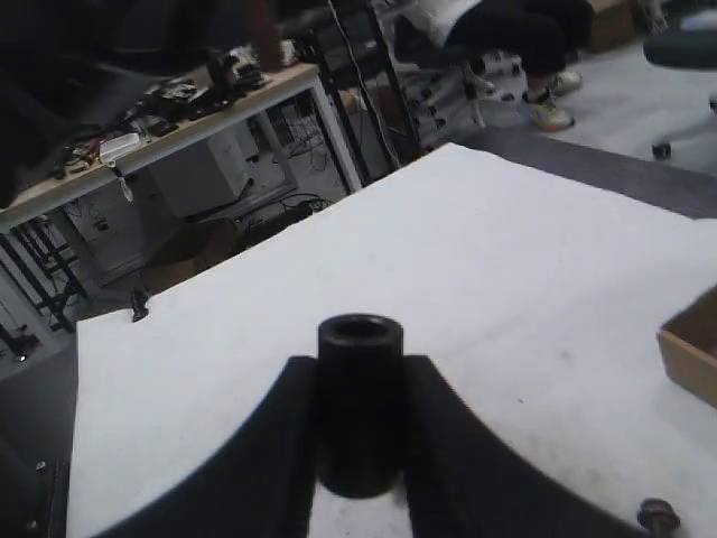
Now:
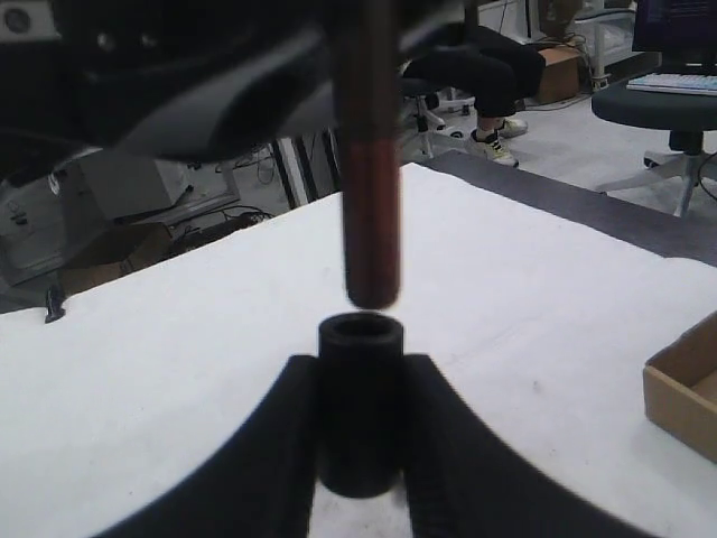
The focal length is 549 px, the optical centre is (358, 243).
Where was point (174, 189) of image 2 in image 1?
[236, 184]
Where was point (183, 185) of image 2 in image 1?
[244, 179]
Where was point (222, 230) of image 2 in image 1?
[281, 221]
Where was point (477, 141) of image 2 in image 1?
[530, 103]
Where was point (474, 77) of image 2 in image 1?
[517, 37]
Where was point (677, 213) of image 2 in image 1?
out of view
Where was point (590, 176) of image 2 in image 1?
[652, 127]
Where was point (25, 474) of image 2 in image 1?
[128, 456]
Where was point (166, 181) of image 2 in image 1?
[228, 176]
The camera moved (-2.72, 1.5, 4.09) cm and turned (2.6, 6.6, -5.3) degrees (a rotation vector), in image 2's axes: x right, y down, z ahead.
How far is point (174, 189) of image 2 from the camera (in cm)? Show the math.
Match in image 1: (236, 184)
Lens distortion: small
With the camera's turn undone = (236, 184) rotated by (-2.6, -6.6, 5.3) degrees = (173, 193)
Parallax in y = 193 - 189 = 4 px, too small to triangulate
Estimated depth: about 305.2 cm
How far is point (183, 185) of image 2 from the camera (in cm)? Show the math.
Match in image 1: (244, 179)
Lens distortion: small
With the camera's turn undone = (244, 179) rotated by (-2.6, -6.6, 5.3) degrees = (182, 189)
Parallax in y = 189 - 185 = 4 px, too small to triangulate
Estimated depth: about 319.7 cm
